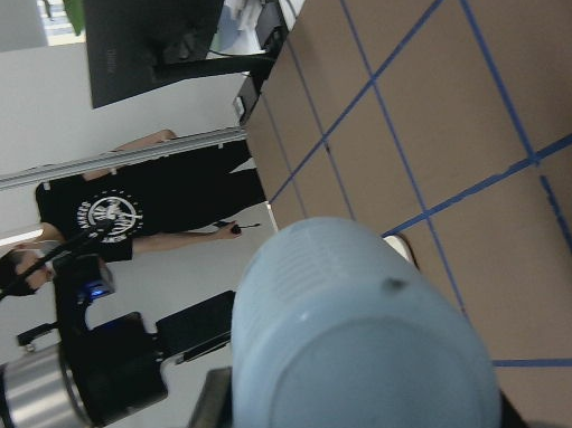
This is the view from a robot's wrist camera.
nearest to cam (the spot at [562, 386]|the spot at [305, 316]) ... spot at [305, 316]
distance from camera to the spot at [509, 158] (metres) ... 0.61
depth at the spot at [508, 198] (metres) ... 0.63
deeper of the spot at [59, 350] and the spot at [565, 43] ... spot at [565, 43]
range the spot at [305, 316] to the spot at [296, 293] (metres) ... 0.01
dist the spot at [508, 198] to the spot at [509, 158] (metres) ... 0.05
